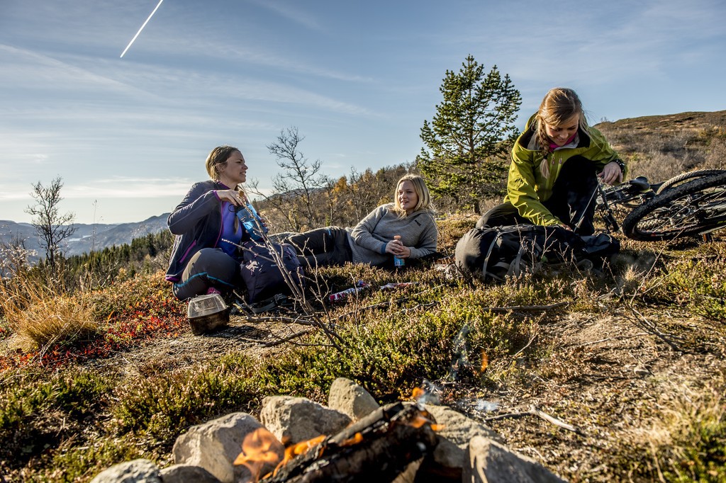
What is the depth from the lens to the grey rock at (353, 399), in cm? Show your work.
Edge pixels: (332, 383), (378, 408)
Physical size parallel to the image plane ≈ 26.9 cm
Size in pixels = √((378 - 332)² + (408 - 383)²) = 52 px
Focal length ≈ 360 px
Depth = focal length · physical size / size in pixels = 360 · 26.9 / 52 = 186.2 cm
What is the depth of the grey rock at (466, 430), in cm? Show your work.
Edge pixels: (426, 405), (500, 441)
Physical size parallel to the image plane ≈ 35.5 cm
Size in pixels = √((500 - 426)² + (441 - 405)²) = 82 px
Depth = focal length · physical size / size in pixels = 360 · 35.5 / 82 = 155.9 cm
